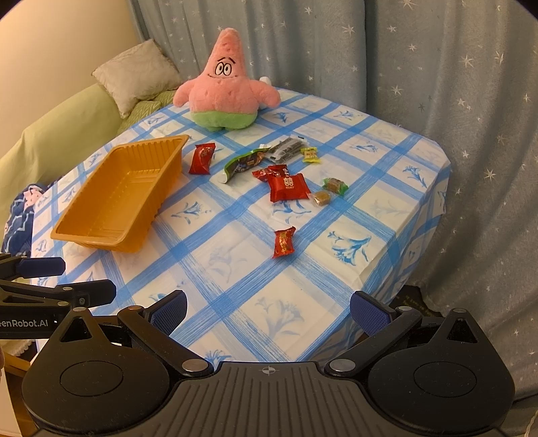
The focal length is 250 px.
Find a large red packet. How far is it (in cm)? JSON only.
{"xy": [289, 187], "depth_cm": 37.3}
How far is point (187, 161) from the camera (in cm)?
50.0
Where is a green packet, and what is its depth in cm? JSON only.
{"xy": [243, 164], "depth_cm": 43.3}
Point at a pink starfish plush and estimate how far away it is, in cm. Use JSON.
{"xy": [227, 87], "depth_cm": 46.0}
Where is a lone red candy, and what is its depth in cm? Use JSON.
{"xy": [284, 242], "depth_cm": 32.1}
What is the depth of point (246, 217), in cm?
37.9
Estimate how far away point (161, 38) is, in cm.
106.4
